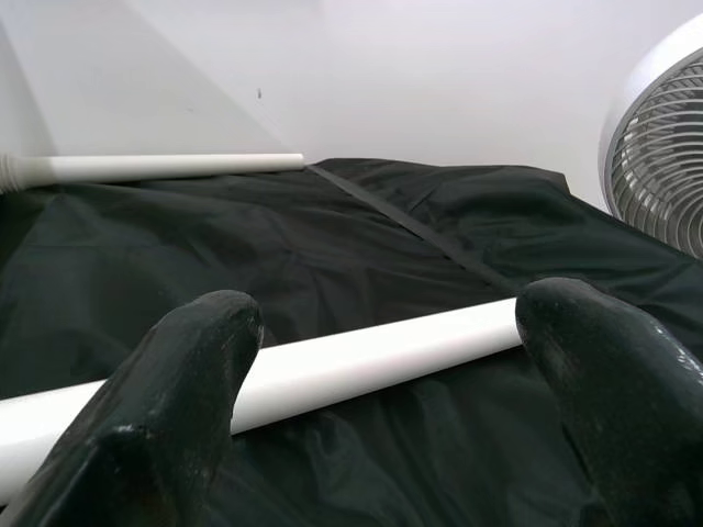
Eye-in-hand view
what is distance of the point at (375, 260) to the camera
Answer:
13.4 inches
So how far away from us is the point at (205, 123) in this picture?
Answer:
25.2 inches
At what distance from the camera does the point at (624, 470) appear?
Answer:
2.6 inches
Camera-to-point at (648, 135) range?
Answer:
16.3 inches
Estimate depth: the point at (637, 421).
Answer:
2.5 inches
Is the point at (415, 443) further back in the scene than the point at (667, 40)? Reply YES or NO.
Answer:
NO
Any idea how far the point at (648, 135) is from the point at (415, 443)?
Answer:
15.7 inches
